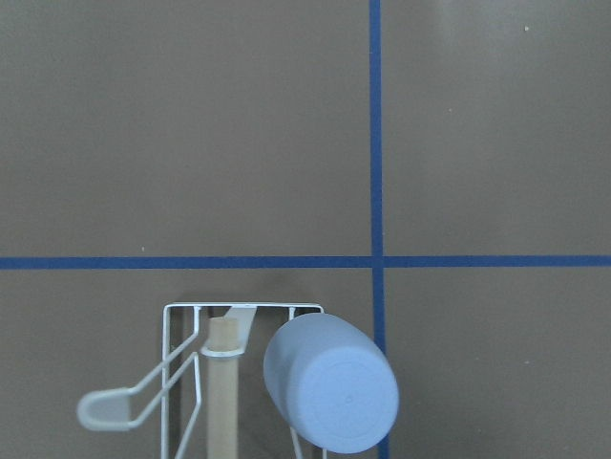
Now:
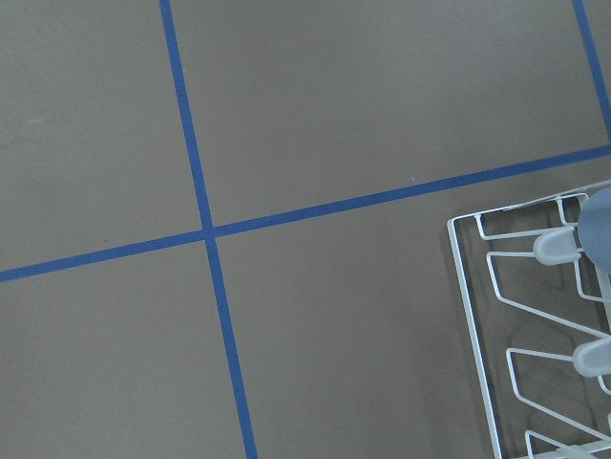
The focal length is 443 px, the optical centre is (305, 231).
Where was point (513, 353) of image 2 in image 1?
out of view
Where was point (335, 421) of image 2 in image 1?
out of view
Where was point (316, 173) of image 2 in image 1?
[35, 220]
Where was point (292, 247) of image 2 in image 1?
out of view
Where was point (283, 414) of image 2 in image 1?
out of view
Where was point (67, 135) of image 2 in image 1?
out of view
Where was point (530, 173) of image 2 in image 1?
[274, 270]
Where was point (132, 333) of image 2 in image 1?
out of view
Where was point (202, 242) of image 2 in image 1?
out of view
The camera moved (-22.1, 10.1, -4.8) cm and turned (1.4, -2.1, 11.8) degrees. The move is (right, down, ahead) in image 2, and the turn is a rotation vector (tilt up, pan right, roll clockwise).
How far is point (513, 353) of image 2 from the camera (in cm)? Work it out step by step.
In image 1: out of view, so can't triangulate
Estimated depth ~ 41.5 cm
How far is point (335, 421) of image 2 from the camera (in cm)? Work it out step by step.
In image 1: out of view, so can't triangulate
Estimated depth ~ 41.1 cm
